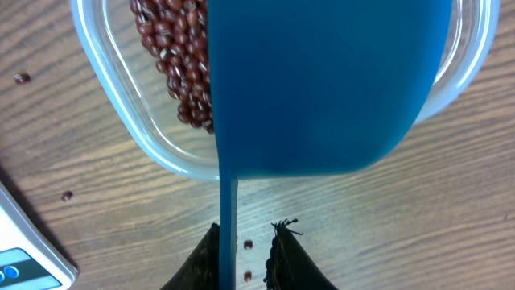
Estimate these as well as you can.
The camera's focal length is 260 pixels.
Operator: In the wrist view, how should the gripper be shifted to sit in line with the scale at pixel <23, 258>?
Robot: left 0.190 m and down 0.102 m
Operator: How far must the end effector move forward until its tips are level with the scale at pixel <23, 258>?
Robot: 0.080 m
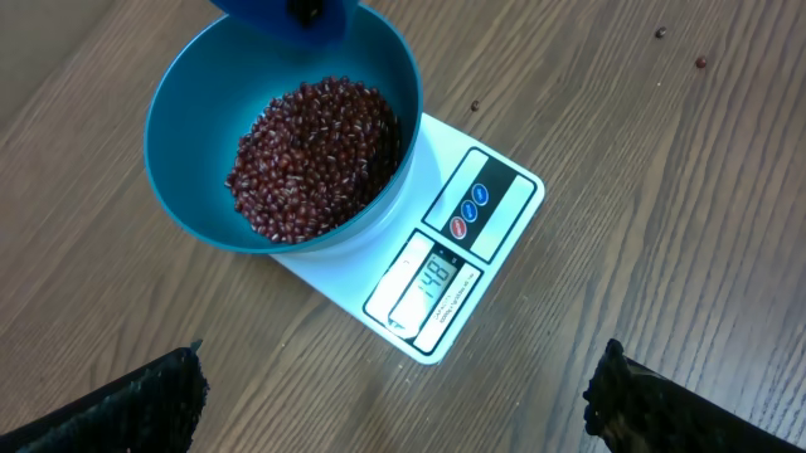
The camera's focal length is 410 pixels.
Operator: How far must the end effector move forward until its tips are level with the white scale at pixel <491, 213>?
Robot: 0.189 m
